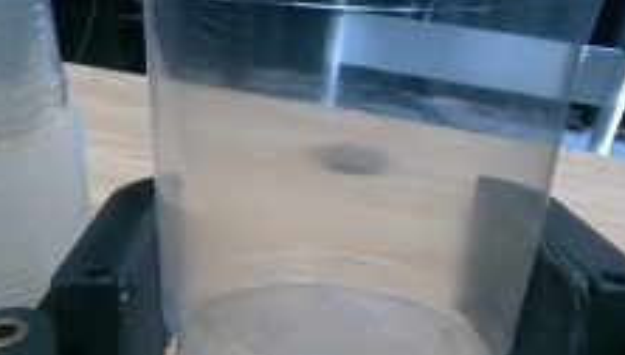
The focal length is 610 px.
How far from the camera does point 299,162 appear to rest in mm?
75

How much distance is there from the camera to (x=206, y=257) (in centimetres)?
8.2

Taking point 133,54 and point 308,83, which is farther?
point 133,54

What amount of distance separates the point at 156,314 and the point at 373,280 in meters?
0.033

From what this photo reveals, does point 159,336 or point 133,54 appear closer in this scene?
point 159,336

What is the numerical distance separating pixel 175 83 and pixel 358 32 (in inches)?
0.95

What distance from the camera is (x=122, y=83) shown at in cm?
49.3

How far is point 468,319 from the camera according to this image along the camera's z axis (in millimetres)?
85

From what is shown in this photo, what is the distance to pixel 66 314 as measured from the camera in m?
0.074

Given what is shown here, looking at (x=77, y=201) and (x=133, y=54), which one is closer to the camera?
(x=77, y=201)

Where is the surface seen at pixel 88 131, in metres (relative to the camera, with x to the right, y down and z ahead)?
(-0.154, -0.032, 0.410)

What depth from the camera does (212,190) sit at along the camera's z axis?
79 mm

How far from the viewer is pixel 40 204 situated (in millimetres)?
189

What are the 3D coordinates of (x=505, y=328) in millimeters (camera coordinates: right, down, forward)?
(27, 22, 89)

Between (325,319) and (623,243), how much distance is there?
328 millimetres

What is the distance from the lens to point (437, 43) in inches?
2.81
